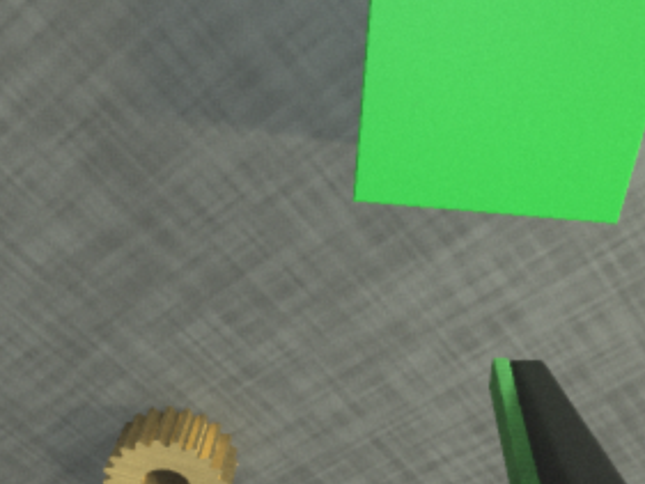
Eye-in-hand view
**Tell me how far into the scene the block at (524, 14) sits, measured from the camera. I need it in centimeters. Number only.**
11.8

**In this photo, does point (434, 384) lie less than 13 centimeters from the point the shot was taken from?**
no

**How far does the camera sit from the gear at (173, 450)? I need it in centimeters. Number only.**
19.5

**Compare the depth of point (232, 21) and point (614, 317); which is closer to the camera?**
point (232, 21)

